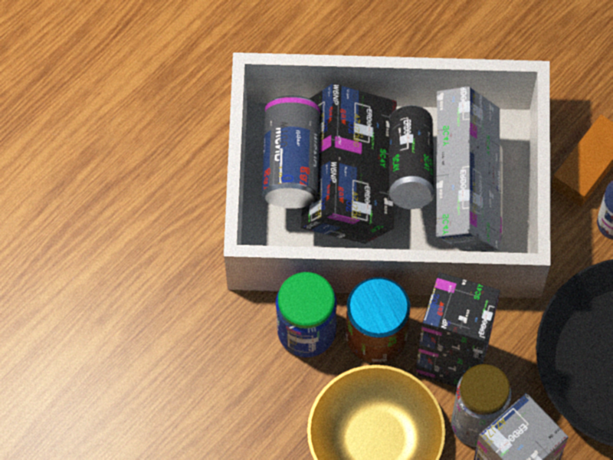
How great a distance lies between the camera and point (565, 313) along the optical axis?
289.8 centimetres

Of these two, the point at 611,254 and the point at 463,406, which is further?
the point at 611,254

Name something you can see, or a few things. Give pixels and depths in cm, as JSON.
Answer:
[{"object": "can", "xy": [377, 320], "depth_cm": 279.5}, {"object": "jar", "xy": [479, 402], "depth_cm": 272.2}]

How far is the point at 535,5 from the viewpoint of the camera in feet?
10.03

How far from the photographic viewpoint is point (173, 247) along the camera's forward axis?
2945 mm

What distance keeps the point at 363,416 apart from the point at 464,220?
27.2 cm

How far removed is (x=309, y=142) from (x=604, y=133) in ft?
1.22

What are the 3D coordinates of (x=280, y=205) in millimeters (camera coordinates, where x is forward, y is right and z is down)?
(2881, -31, -30)

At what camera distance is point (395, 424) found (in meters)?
2.86

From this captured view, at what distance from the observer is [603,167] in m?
2.94

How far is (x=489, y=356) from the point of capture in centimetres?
289.4

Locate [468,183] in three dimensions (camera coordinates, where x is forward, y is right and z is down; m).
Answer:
(2.792, 0.188, -0.054)

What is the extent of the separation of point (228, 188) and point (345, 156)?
14.9 centimetres

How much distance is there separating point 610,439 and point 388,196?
39.2 centimetres

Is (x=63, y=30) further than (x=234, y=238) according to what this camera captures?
Yes

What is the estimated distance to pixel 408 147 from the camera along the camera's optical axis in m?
2.85

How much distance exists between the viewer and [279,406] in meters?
2.87
